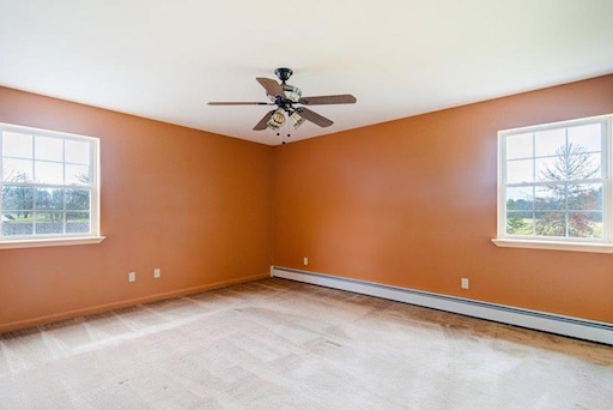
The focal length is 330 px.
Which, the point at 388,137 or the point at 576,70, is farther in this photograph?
the point at 388,137

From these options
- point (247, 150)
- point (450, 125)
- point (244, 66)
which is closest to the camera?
point (244, 66)

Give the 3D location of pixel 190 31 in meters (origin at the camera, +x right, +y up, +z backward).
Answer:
(-0.83, 1.25, -2.37)

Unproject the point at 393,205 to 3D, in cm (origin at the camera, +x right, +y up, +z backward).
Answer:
(122, -1, -465)

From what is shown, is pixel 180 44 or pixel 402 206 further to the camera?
pixel 402 206

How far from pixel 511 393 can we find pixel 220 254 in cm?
419

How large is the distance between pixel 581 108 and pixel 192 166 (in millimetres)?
4766

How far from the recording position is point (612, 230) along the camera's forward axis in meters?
3.13

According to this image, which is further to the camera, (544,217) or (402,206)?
(402,206)

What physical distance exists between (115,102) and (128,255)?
1.91 metres

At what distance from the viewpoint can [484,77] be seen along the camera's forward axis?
3193mm

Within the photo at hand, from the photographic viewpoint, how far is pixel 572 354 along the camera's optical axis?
9.53ft

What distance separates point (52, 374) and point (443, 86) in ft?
14.1

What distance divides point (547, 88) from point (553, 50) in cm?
93

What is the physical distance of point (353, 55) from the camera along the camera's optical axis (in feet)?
8.98

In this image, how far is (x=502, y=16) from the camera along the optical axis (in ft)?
7.21

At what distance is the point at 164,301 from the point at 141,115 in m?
2.51

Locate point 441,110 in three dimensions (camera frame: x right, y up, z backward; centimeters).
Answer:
(170, 119, -419)

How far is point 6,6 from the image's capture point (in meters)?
2.06

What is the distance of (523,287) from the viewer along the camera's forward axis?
11.7 ft

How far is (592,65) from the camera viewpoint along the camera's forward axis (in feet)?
9.60

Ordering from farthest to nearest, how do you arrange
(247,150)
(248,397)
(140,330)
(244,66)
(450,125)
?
(247,150)
(450,125)
(140,330)
(244,66)
(248,397)

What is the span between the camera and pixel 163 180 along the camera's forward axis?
4.64 m
